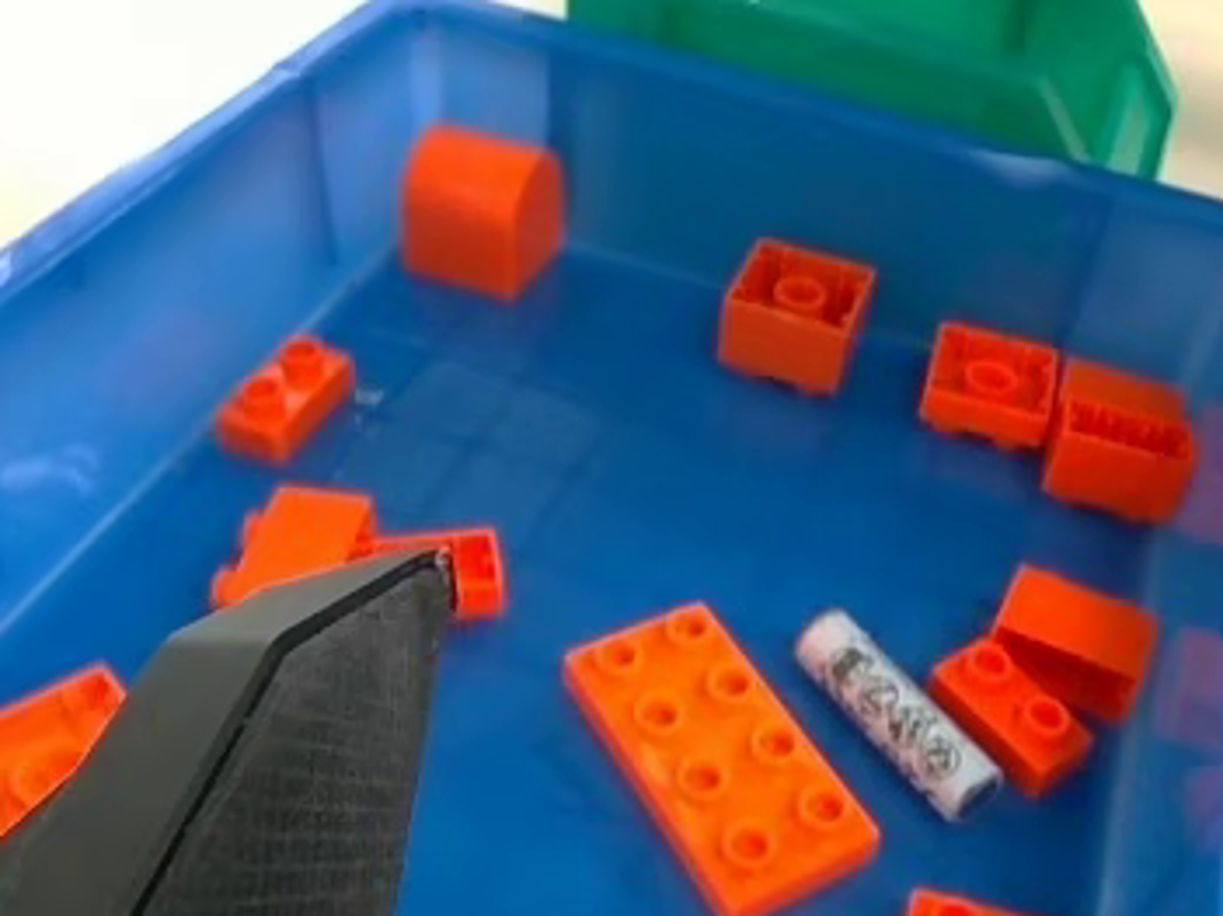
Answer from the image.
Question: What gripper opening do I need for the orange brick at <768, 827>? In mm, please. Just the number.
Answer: 29

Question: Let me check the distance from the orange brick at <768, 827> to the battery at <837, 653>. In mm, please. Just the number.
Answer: 41

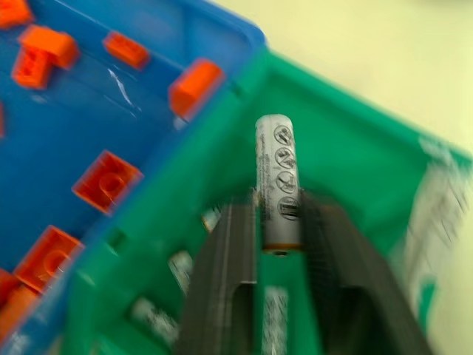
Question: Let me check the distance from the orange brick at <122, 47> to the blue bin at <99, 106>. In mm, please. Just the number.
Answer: 49

